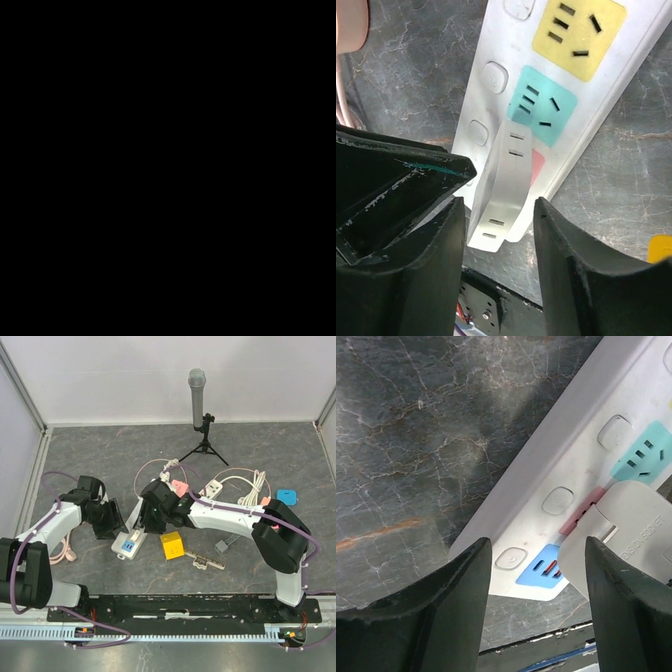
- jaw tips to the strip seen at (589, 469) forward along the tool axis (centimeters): 2.5
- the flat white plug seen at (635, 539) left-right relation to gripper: right
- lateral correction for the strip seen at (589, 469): right
